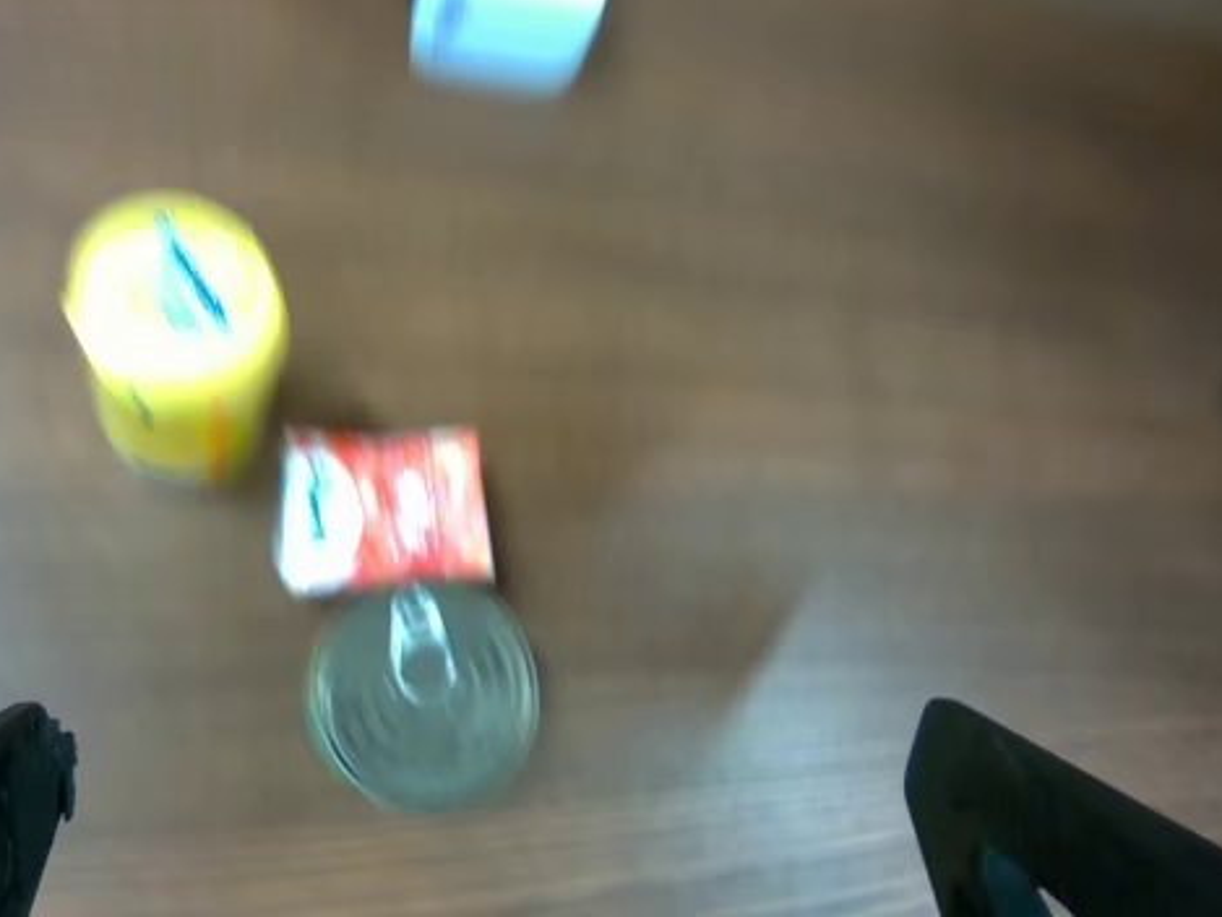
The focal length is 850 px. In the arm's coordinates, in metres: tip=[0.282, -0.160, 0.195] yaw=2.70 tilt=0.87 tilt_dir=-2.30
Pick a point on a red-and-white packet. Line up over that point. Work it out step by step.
Red-and-white packet: at (386, 504)
Going straight down, the gripper lands at: (283, 765)
Error right in the image ≈ 0.023 m
Error up in the image ≈ 0.084 m
Image right, in the arm's axes = (cos(yaw), sin(yaw)) = (cos(2.70), sin(2.70)) = (-0.904, 0.427)
Image up, in the arm's axes = (-sin(yaw), cos(yaw)) = (-0.427, -0.904)
Move = error right × image right + error up × image up = 0.023 × (-0.904, 0.427) + 0.084 × (-0.427, -0.904) = (-0.057, -0.066) m
Target = tip + move = (0.282, -0.160) + (-0.057, -0.066) = (0.225, -0.226) m
Distance to move = √((-0.057)² + (-0.066)²) = 0.087 m
Lined up before moving (within 0.02 m)? 0.087 ≥ 0.02, so no
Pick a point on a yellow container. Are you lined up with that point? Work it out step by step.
Yellow container: at (170, 293)
Going straight down, the gripper lands at: (283, 765)
Error right in the image ≈ -0.050 m
Error up in the image ≈ 0.116 m
Image right, in the arm's axes = (cos(yaw), sin(yaw)) = (cos(2.70), sin(2.70)) = (-0.904, 0.427)
Image up, in the arm's axes = (-sin(yaw), cos(yaw)) = (-0.427, -0.904)
Move = error right × image right + error up × image up = -0.050 × (-0.904, 0.427) + 0.116 × (-0.427, -0.904) = (-0.004, -0.126) m
Target = tip + move = (0.282, -0.160) + (-0.004, -0.126) = (0.278, -0.286) m
Distance to move = √((-0.004)² + (-0.126)²) = 0.126 m
Lined up (within 0.02 m)? 0.126 ≥ 0.02, so no
